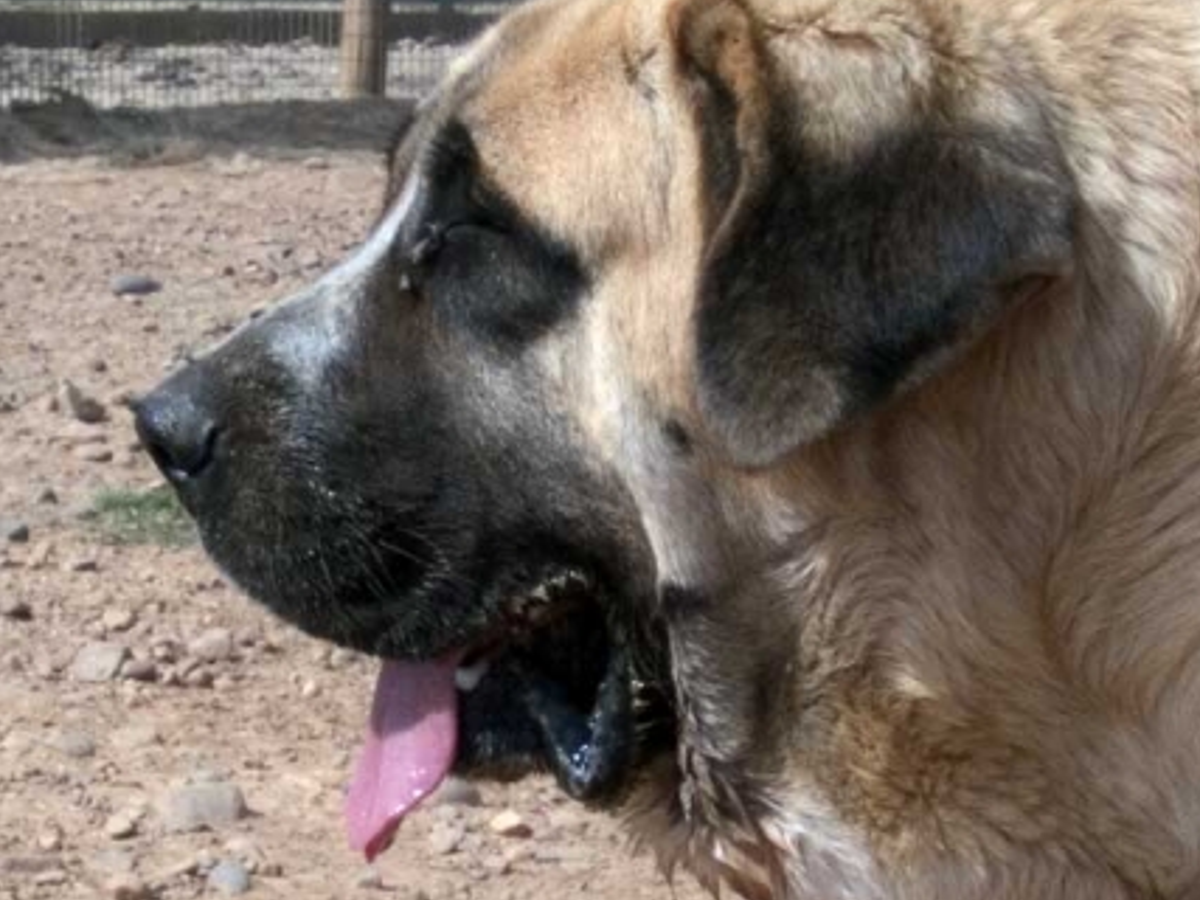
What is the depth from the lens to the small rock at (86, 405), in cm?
743.8
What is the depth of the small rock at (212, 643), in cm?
607.0
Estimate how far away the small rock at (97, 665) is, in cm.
594.7
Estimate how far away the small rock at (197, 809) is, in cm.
534.4
